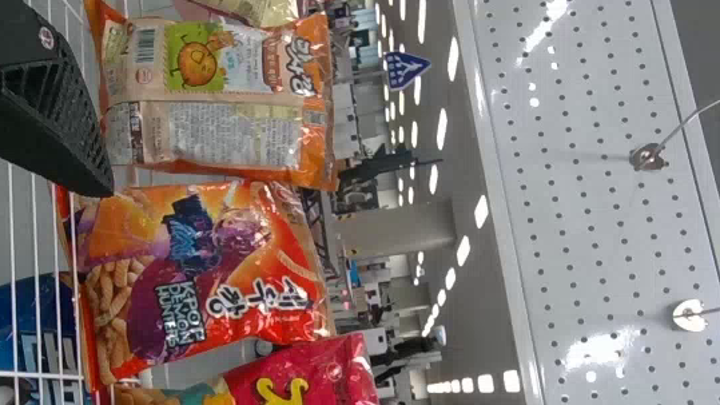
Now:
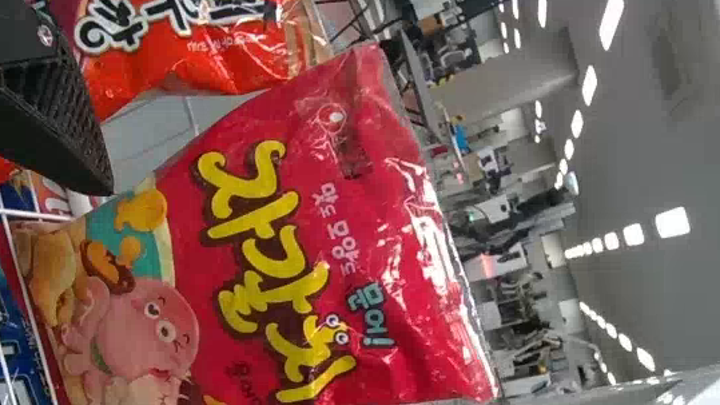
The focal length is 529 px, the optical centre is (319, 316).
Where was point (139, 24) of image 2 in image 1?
[243, 306]
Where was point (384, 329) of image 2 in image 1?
out of view
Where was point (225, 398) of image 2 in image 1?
out of view
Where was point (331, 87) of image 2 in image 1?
[335, 353]
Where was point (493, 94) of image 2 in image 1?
[385, 238]
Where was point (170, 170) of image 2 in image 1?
[238, 383]
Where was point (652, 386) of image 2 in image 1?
out of view
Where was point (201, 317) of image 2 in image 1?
out of view
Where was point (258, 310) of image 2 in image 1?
out of view
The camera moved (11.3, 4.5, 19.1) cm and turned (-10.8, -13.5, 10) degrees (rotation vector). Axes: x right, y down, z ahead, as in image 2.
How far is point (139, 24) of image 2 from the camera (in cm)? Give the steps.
Same point in image 1: (243, 306)
Lens distortion: small
With the camera's turn undone = (243, 306) rotated by (10.8, 13.5, -10) degrees = (358, 208)
Shift in x = 358 - 139 = 219 px
Pixels from centre = 358 - 319 = 39 px
Depth = (focal length × move right - pixels from centre × move ahead) / shift = (529 × 11.3 - 39 × 19.1) / 219 = (5977.7 - 744.9) / 219 = 5232.8 / 219 = 23.9 cm
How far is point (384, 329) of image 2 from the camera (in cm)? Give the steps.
Same point in image 1: out of view, so can't triangulate
Estimated depth ≈ 23.6 cm
